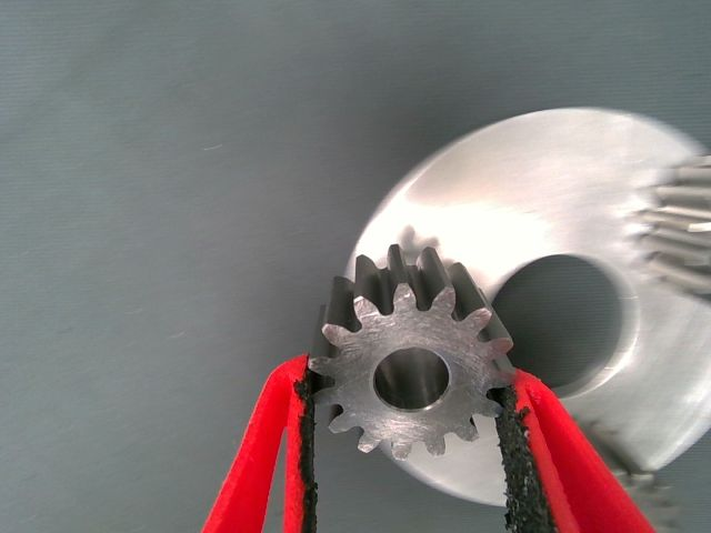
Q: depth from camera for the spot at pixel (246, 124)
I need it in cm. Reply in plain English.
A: 12.4 cm or so.
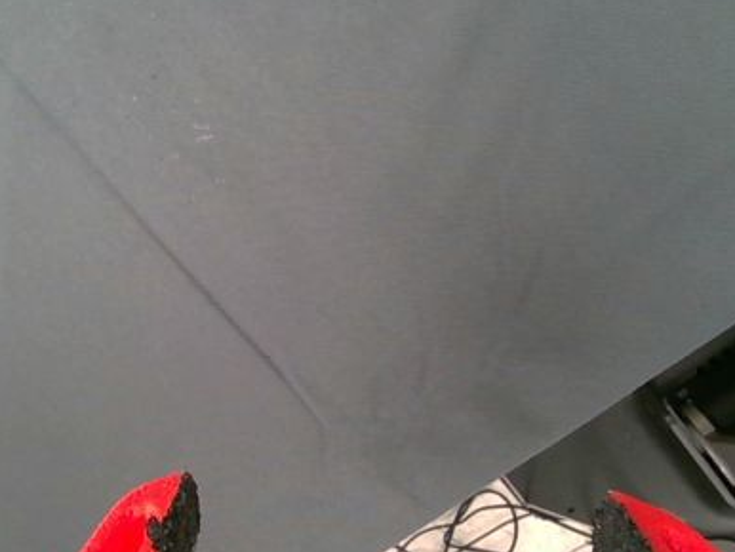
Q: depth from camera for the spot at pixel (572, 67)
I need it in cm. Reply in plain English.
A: 28.2 cm or so.
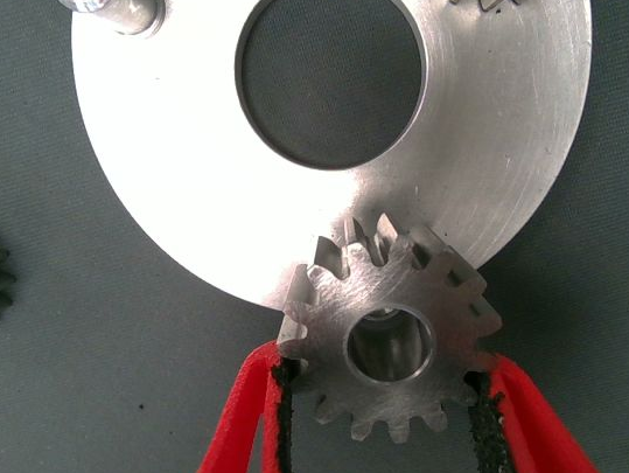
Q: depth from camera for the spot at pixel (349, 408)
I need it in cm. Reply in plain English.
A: 8.6 cm or so.
